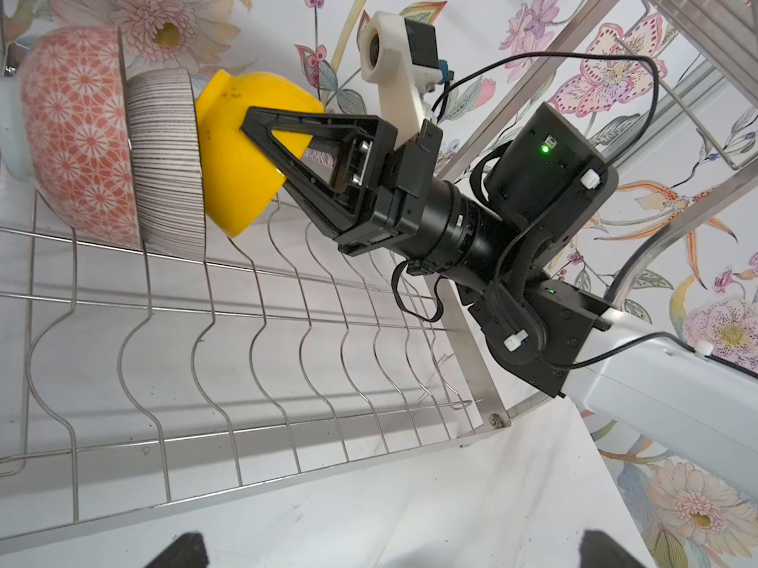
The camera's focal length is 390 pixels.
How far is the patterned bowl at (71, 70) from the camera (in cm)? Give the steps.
Real size ≈ 4.7 cm
Opposite edges: (29, 144), (127, 135)
Size in pixels = √((127 - 29)² + (144 - 135)²) = 98 px
Depth = focal length · real size / size in pixels = 390 · 4.7 / 98 = 18.7 cm
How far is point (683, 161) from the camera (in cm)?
61.1
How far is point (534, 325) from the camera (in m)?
0.24
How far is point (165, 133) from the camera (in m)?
0.21
